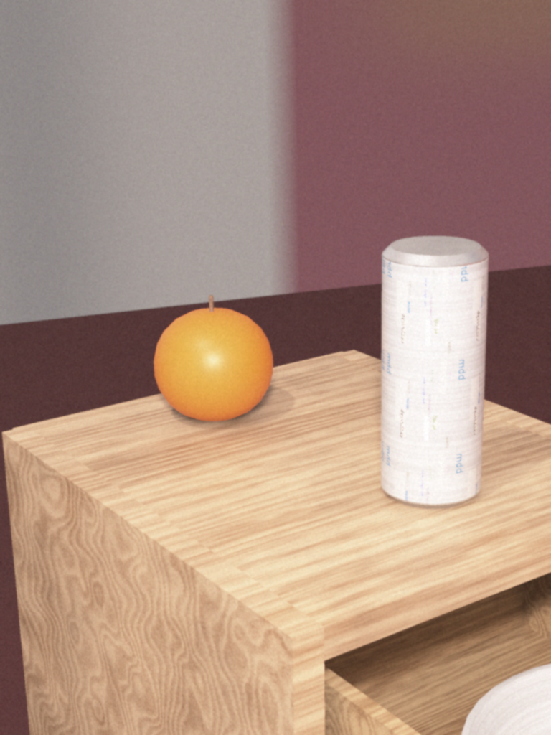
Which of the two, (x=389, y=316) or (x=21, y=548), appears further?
(x=21, y=548)

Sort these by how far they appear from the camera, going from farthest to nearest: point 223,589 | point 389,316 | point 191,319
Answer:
1. point 191,319
2. point 389,316
3. point 223,589

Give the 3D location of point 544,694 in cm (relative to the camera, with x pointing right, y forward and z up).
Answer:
(13.7, 65.1, -16.6)

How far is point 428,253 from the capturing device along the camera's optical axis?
2.059 feet

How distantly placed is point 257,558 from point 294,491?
0.08 meters

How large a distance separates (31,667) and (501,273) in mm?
5229

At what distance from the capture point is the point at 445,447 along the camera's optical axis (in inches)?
25.58

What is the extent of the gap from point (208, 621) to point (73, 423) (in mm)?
231

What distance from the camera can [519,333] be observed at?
4.96m

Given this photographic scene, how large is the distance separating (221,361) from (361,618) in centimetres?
23.5

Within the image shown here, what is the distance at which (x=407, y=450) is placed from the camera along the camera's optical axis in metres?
0.66

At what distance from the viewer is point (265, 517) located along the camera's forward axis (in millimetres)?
659

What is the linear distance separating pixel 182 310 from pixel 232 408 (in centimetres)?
462.7

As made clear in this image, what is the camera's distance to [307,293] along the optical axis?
18.383 ft

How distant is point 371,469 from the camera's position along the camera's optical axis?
716 mm

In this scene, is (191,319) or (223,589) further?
(191,319)

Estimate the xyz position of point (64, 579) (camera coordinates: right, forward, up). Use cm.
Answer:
(-12.2, 74.4, -12.3)

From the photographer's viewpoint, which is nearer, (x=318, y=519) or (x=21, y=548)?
(x=318, y=519)

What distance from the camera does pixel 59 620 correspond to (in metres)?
0.76

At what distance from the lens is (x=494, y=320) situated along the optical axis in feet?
16.86

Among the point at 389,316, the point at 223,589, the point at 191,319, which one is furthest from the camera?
the point at 191,319

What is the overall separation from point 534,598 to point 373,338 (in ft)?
13.73

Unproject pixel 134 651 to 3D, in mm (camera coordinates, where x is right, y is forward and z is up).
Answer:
(-75, 681, -150)
